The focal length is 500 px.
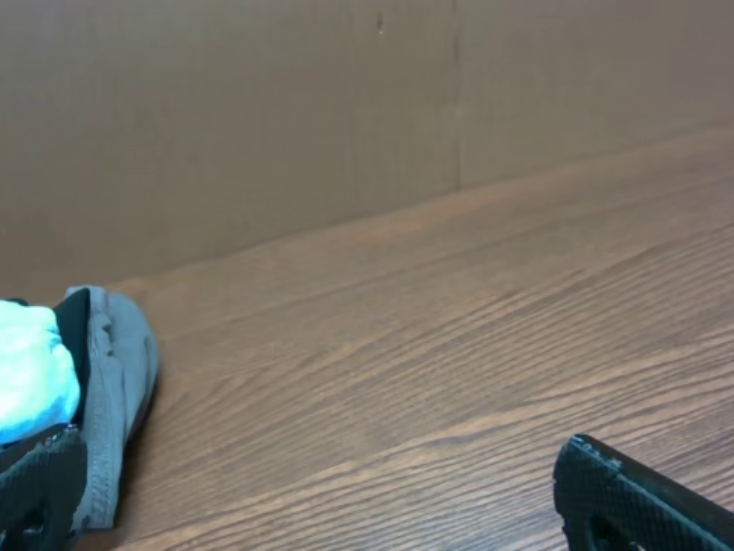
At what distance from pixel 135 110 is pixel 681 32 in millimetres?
724

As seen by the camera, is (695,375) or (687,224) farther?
(687,224)

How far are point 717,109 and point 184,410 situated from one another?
2.872 ft

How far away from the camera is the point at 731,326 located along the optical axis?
0.386m

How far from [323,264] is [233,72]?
0.227m

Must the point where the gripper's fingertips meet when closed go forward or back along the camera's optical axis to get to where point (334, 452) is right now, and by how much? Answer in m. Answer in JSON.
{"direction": "forward", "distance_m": 0.223}

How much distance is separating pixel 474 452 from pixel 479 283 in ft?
0.661

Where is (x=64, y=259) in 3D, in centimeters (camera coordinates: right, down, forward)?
(-34.5, -1.8, 53.7)

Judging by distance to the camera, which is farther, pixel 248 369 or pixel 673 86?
pixel 673 86

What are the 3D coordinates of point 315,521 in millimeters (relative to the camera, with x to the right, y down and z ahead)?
(-29, 138, 275)

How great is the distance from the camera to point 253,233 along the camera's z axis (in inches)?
23.97

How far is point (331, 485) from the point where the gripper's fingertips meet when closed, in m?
0.221

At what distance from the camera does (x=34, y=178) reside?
19.30 inches

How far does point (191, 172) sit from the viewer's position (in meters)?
0.549

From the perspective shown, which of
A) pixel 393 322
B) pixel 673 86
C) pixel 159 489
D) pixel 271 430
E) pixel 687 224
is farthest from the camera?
pixel 673 86

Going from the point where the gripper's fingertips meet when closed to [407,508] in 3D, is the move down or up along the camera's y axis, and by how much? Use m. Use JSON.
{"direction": "down", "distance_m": 0.096}

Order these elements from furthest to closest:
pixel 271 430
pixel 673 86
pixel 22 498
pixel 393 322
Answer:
pixel 673 86, pixel 393 322, pixel 271 430, pixel 22 498

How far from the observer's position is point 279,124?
0.564 m

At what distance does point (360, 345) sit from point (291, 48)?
336mm

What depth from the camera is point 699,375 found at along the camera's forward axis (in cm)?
34.6

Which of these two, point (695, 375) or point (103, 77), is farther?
point (103, 77)

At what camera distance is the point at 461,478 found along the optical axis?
29.3 centimetres

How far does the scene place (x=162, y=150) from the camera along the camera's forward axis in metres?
0.527

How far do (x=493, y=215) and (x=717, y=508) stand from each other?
0.563 metres

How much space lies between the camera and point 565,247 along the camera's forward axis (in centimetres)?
51.9

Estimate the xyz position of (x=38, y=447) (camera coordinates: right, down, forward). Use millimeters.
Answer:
(-54, 28, 77)

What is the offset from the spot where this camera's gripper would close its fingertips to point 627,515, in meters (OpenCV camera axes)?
(0.048, 0.002, -0.017)
